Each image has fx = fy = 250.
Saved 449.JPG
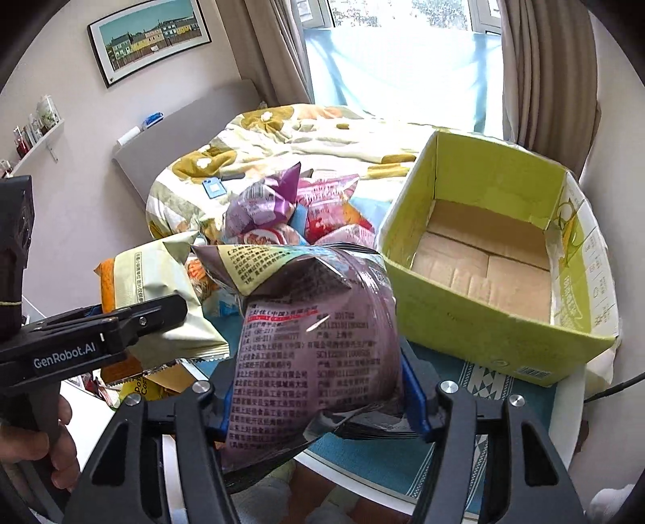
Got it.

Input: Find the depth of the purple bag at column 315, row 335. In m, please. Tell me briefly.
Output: Around 0.082 meters.
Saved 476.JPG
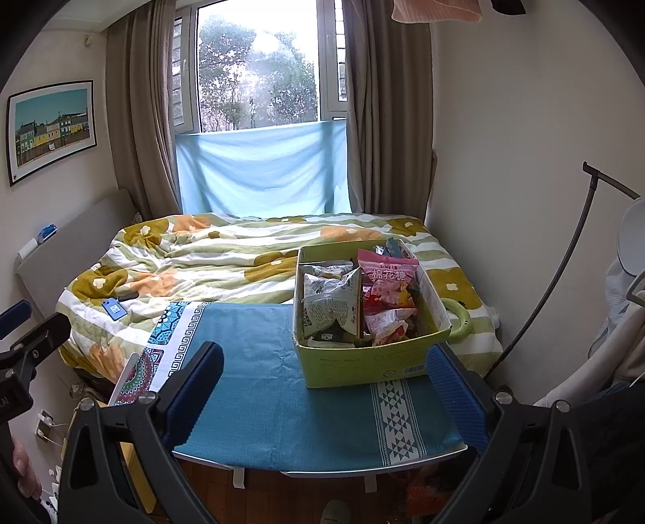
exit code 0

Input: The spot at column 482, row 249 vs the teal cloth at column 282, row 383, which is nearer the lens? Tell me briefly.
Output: The teal cloth at column 282, row 383.
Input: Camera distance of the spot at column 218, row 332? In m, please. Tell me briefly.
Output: Estimated at 0.508 meters.
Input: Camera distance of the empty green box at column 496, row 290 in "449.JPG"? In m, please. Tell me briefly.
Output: Roughly 0.258 meters.
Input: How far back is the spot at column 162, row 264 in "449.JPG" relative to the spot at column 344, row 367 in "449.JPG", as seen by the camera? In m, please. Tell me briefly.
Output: 0.054 meters.
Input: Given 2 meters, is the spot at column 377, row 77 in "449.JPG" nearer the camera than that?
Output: Yes
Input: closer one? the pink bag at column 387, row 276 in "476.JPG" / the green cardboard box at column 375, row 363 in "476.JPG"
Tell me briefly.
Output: The green cardboard box, by the look of it.
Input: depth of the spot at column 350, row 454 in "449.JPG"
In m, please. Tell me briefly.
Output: About 0.193 meters from the camera.
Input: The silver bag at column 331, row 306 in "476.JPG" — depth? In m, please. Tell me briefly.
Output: Around 0.398 meters.
